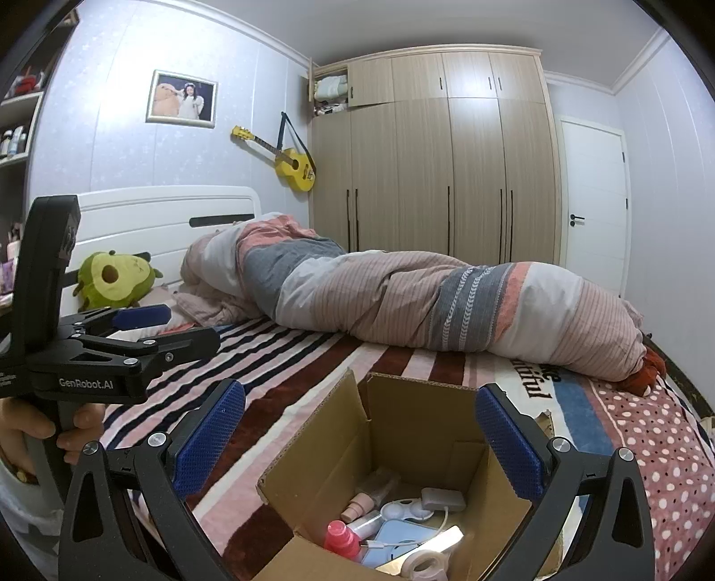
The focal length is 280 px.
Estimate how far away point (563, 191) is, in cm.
185.0
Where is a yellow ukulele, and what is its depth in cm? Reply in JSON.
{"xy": [291, 164], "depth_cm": 200.4}
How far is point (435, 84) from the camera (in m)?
1.616
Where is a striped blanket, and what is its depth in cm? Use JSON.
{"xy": [530, 311], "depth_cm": 48.8}
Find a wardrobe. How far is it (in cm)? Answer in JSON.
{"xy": [440, 156], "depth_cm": 182.1}
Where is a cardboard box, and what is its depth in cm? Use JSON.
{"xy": [420, 430], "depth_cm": 25.3}
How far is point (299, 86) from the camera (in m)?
1.948
